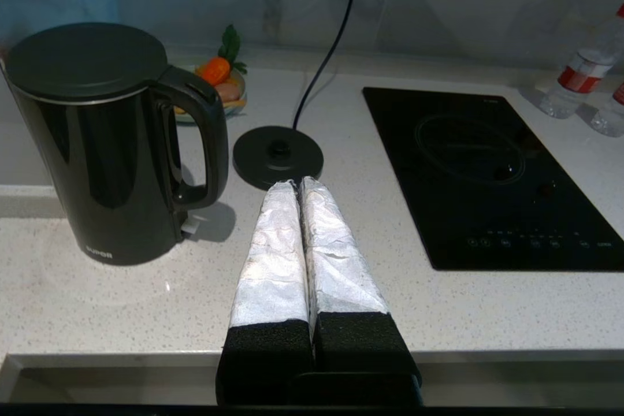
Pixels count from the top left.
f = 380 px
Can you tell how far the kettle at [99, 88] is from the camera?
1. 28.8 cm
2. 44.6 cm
1.
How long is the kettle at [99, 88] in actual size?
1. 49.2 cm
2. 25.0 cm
2.
